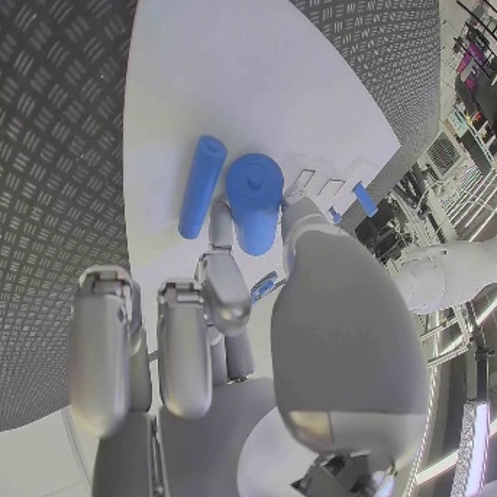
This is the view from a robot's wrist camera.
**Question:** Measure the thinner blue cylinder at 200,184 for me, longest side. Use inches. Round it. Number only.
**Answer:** 2

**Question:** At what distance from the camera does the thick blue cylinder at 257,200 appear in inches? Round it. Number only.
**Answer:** 4

